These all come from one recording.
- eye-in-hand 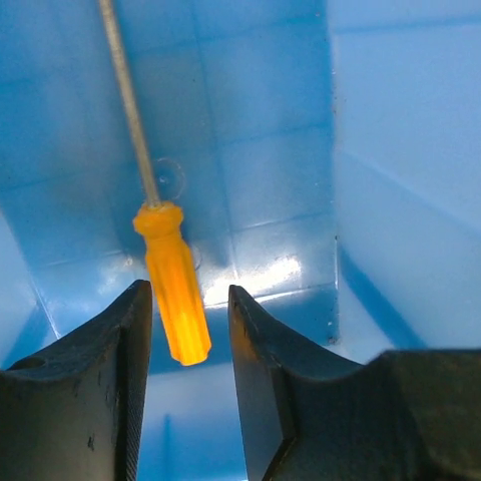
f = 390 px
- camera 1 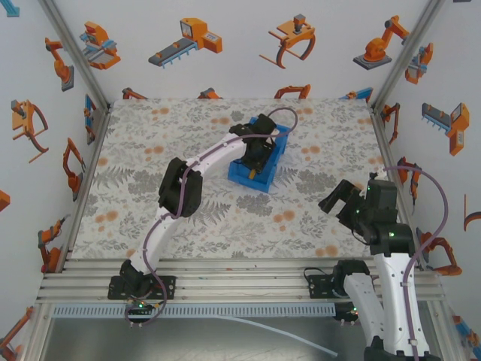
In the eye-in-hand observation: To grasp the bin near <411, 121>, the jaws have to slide right.
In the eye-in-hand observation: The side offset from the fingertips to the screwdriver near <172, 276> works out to 0.006 m to the left.
